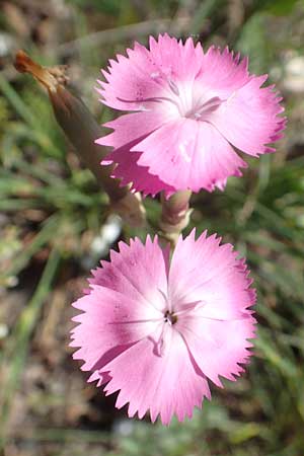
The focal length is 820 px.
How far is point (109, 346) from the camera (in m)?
0.108
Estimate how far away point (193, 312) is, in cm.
10.9
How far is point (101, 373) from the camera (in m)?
0.109
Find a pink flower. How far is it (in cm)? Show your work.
Position in the image: (166, 324)
Edges: (99, 385), (235, 253)
Span in pixels = sqrt((235 - 99)^2 + (385 - 253)^2) = 190 px
Actual span ≈ 2.5 cm
Distance = focal length * actual span / span in pixels = 820 * 2.5 / 190 = 10.8 cm
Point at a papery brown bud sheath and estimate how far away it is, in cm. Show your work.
Position in the image: (81, 134)
Edges: (22, 51), (140, 223)
Span in pixels = sqrt((140 - 22)^2 + (223 - 51)^2) = 209 px
Actual span ≈ 2.8 cm
Distance = focal length * actual span / span in pixels = 820 * 2.8 / 209 = 11.0 cm
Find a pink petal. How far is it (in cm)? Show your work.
Position in the image: (188, 155)
Edges: (133, 147), (245, 164)
Span in pixels = sqrt((245 - 133)^2 + (164 - 147)^2) = 113 px
Actual span ≈ 1.4 cm
Distance = focal length * actual span / span in pixels = 820 * 1.4 / 113 = 10.2 cm
